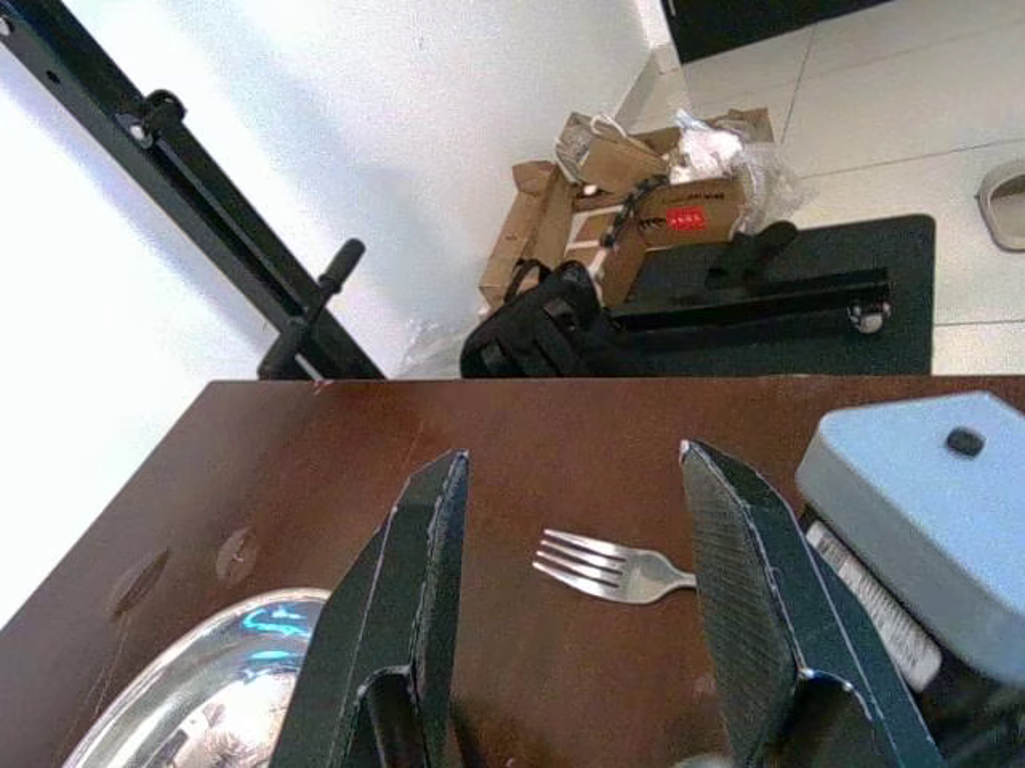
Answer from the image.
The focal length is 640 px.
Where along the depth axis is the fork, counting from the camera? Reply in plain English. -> From the lens, the fork is about 254 mm away.
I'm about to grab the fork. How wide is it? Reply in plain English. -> For the fork, the width is 23 mm.
